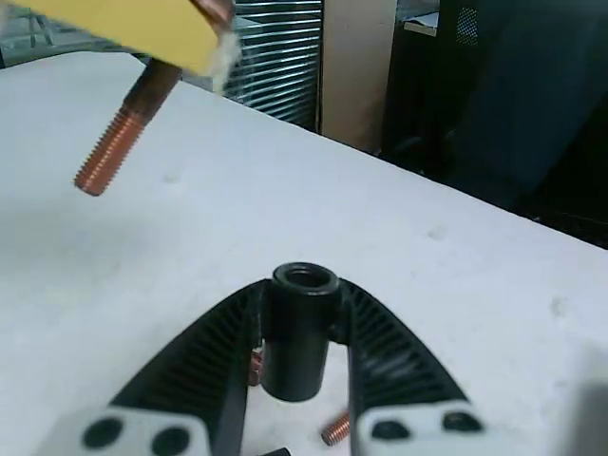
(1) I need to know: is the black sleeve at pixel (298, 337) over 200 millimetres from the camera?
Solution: no
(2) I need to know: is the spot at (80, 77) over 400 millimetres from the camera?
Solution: yes
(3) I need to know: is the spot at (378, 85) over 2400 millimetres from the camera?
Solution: no
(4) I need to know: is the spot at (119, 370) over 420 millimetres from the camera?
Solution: no
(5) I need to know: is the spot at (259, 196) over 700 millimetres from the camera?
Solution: no
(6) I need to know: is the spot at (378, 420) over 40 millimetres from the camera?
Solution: yes
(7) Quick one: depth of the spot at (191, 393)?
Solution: 82 millimetres
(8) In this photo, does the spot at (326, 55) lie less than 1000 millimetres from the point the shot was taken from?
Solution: no
